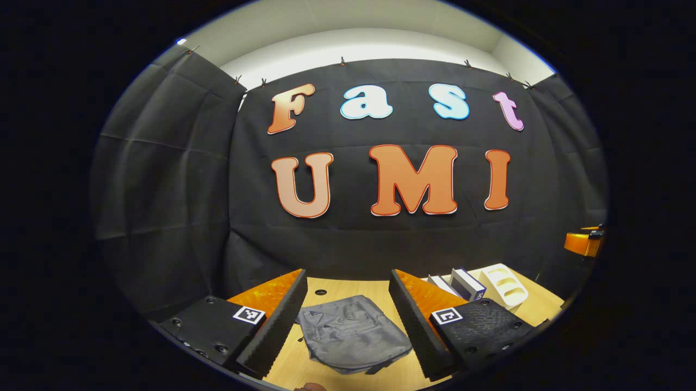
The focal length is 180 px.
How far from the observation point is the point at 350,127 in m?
0.727

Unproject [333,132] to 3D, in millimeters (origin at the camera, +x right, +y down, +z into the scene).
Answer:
(-66, -351, 746)

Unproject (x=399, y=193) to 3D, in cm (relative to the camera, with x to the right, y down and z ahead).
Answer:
(21.9, -3.0, 71.6)

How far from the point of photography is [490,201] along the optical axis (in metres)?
0.618

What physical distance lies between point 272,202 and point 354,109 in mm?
663

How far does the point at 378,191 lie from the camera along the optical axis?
724 mm

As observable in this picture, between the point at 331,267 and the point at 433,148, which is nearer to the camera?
the point at 433,148

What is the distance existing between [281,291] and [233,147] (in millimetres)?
1086

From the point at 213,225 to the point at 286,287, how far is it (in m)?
0.997

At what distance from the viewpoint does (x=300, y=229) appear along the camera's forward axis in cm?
82.4

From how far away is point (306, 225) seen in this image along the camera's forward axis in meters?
0.816

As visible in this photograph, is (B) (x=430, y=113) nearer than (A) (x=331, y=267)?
Yes

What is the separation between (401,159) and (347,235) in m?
0.452

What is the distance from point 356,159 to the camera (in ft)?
2.404

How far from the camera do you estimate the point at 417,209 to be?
705mm

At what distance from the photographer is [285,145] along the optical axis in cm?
80.4

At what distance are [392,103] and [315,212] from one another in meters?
0.689

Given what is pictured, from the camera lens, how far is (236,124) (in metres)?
0.849

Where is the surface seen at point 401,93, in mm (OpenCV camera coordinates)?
(254, -579, 657)

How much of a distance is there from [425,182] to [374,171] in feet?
0.728
